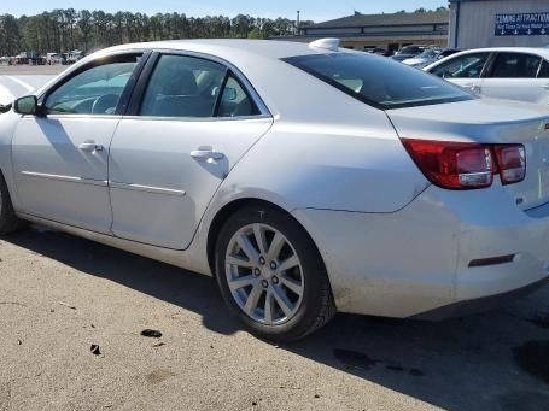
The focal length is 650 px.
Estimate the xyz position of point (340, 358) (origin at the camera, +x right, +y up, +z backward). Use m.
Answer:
(0.35, -0.80, -3.40)

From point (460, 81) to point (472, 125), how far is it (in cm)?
719

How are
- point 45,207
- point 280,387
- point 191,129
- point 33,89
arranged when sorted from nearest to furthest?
point 280,387 → point 191,129 → point 45,207 → point 33,89

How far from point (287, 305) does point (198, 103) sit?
1.33 m

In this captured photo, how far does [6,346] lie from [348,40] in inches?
2727

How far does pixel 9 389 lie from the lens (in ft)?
10.2

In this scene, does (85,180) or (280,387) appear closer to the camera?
(280,387)

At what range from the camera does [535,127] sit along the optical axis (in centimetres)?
318

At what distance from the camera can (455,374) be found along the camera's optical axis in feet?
10.6

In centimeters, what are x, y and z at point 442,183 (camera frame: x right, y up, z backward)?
(75, 10, -290)

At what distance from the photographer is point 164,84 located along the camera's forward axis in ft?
13.5

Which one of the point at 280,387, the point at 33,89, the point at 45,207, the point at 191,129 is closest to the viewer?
the point at 280,387

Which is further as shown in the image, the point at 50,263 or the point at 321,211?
the point at 50,263

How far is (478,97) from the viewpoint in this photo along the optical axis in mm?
3962

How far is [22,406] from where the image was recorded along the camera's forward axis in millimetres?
2955

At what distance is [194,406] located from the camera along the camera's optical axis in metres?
2.95

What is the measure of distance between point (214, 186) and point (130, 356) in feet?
3.29

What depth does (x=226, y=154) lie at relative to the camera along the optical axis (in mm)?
3528

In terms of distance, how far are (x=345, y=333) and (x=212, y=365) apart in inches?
32.3

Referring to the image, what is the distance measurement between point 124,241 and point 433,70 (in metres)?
7.02

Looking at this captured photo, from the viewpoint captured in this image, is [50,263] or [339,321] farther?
[50,263]

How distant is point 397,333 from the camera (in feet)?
12.2

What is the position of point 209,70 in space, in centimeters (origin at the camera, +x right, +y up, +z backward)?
(-39, 81, -390)
